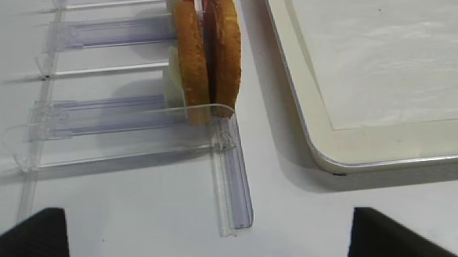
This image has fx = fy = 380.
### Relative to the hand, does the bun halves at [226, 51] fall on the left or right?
right

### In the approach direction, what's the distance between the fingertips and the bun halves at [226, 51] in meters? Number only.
0.171

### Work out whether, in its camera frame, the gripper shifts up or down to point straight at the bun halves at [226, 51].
up

